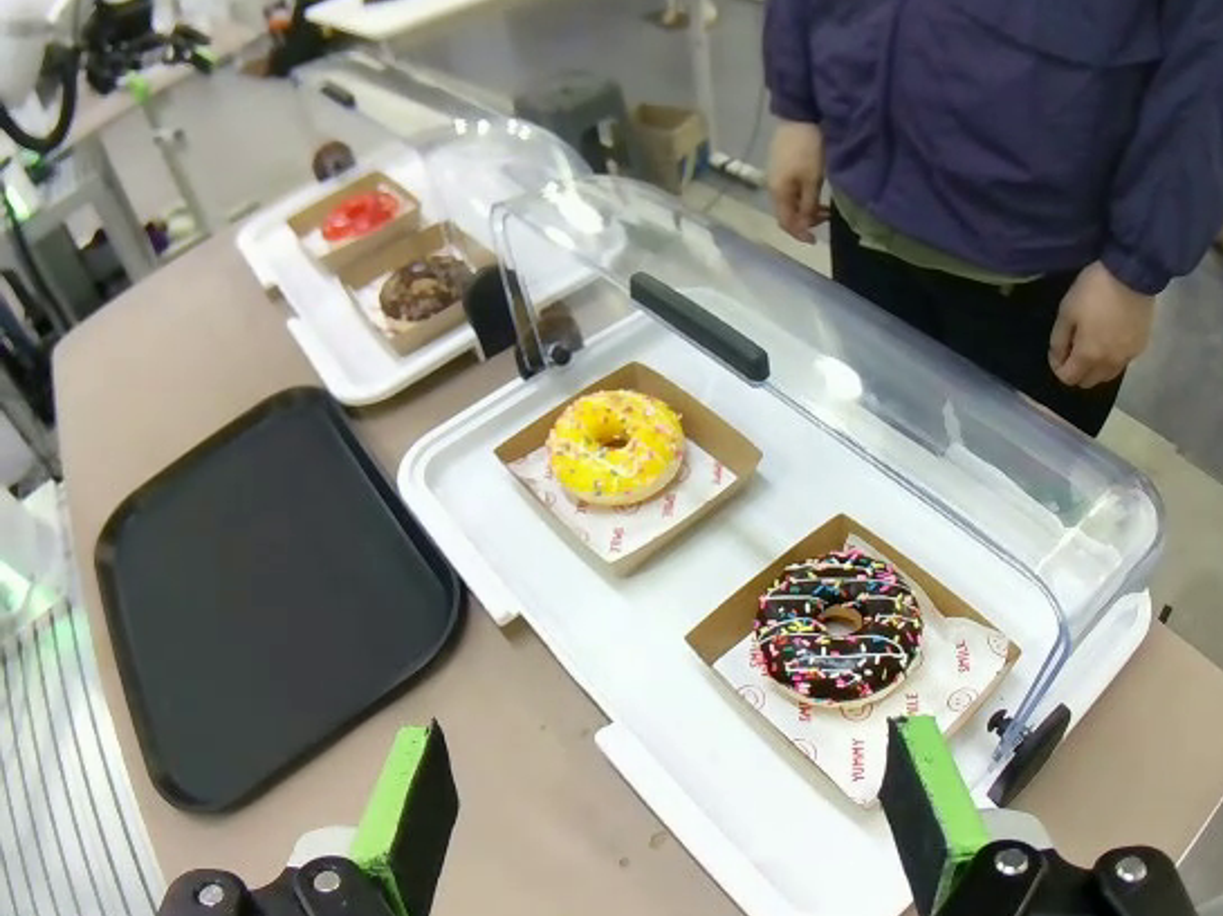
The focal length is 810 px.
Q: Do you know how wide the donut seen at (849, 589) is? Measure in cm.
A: 8.9 centimetres
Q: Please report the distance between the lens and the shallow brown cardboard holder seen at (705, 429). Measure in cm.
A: 56.1 centimetres
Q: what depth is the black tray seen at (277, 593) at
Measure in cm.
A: 53.0 centimetres
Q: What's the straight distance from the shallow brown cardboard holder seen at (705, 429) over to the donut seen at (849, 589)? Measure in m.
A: 0.170 metres
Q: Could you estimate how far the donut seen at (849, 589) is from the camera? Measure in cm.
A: 44.7 centimetres
